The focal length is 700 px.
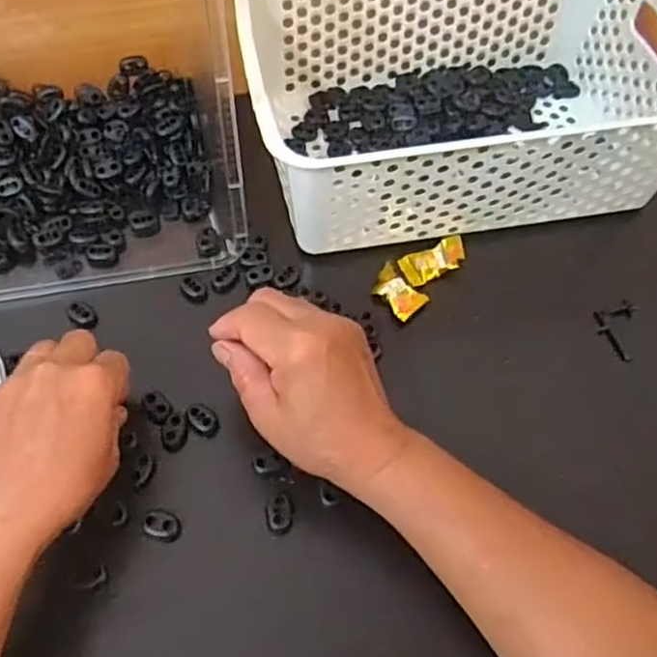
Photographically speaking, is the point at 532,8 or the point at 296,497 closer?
the point at 296,497

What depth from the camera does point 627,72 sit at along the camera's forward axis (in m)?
0.546

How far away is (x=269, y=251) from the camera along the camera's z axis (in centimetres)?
50.4

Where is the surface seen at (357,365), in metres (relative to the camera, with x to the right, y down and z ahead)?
(0.014, 0.019, 0.371)

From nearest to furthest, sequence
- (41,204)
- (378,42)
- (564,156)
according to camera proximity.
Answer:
1. (564,156)
2. (41,204)
3. (378,42)

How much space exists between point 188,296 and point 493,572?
0.265 meters

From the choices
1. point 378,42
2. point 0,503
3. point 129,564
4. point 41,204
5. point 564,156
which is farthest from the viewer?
point 378,42

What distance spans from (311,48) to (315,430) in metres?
0.348

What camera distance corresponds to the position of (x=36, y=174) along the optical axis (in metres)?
0.502

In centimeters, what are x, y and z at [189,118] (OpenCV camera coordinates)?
(-10.8, -16.4, 52.6)

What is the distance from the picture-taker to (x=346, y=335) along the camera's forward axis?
0.372 meters

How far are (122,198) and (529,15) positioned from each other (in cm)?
37.3

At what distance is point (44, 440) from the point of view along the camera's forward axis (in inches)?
13.57

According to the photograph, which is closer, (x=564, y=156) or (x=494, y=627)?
(x=494, y=627)

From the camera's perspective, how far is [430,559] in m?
0.363

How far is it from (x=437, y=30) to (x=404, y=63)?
0.124 feet

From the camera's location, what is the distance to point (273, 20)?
532mm

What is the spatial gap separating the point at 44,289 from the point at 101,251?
0.157 ft

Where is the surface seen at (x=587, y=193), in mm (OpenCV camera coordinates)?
(183, -97, 500)

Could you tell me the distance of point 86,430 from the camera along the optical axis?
35.2cm

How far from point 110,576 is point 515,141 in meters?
0.347

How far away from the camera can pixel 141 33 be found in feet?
1.734

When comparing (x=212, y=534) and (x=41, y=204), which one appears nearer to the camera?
(x=212, y=534)
